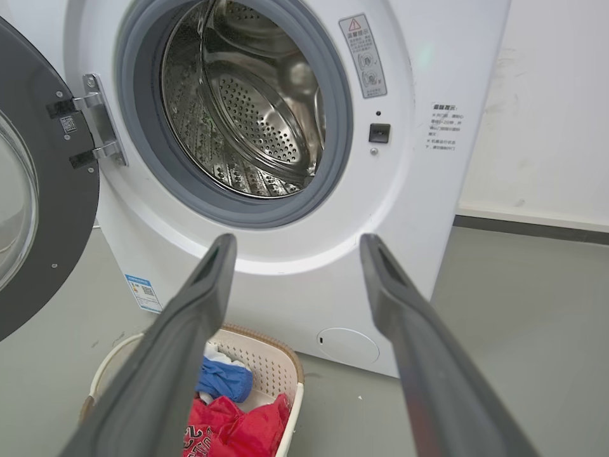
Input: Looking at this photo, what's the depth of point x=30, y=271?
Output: 16.8 inches.
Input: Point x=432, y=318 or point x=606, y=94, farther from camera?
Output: Point x=606, y=94.
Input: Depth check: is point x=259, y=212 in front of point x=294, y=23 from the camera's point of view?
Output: No.
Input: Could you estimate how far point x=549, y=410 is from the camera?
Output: 22.0 inches.
